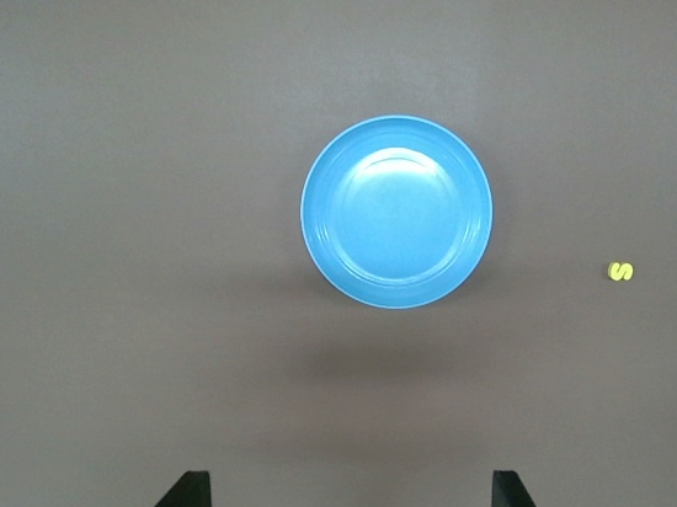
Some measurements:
<question>How far does the blue plate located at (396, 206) sit to either side of the jaws? [centimeters]</question>
<answer>right by 2.5</answer>
<question>Is the blue plate still farther away than 60 cm along the line the tool tip is pointing? Write 1 for yes and 0 for no.</question>
<answer>0</answer>
